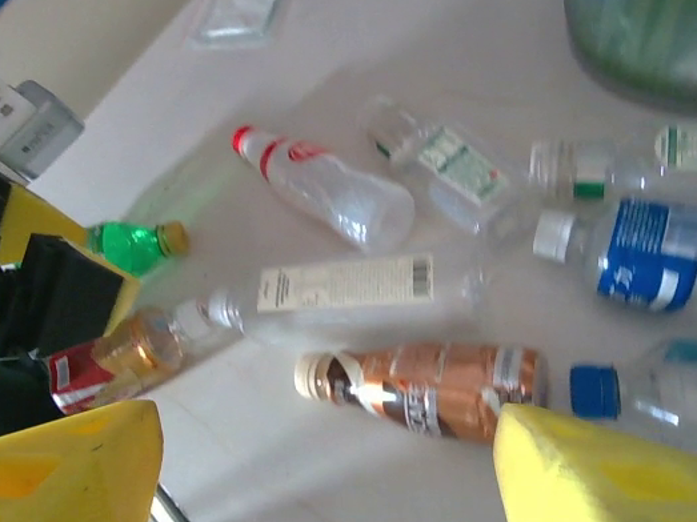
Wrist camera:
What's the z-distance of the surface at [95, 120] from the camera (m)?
0.622 m

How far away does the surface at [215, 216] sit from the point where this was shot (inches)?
19.5 in

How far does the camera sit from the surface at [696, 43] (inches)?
13.0 in

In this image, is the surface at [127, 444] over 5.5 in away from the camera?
No

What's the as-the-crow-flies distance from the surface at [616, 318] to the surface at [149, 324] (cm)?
33.7 cm

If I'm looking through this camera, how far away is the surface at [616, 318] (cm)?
34.7 cm

